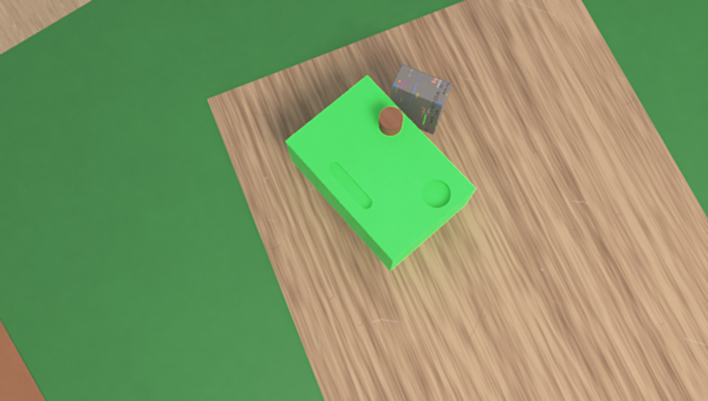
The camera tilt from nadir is 15°.
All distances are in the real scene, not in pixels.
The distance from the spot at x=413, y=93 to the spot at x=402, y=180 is 0.07 metres.
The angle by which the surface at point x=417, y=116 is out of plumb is 0°.
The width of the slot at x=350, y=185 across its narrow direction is 0.01 metres.
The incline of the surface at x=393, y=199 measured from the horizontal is 0°.
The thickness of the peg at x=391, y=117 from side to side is 0.02 metres.
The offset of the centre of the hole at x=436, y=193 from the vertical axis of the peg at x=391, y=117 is 0.07 metres.
